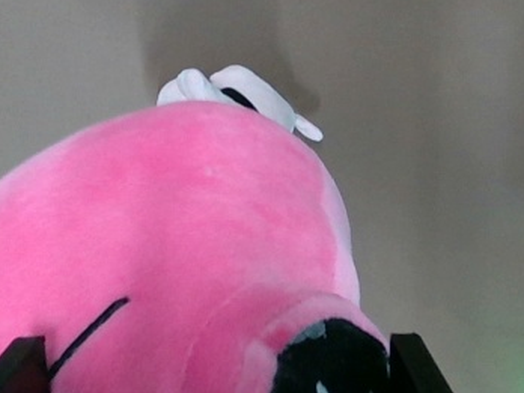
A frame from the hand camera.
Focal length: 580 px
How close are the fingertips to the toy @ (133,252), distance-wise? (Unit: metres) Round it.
0.04 metres
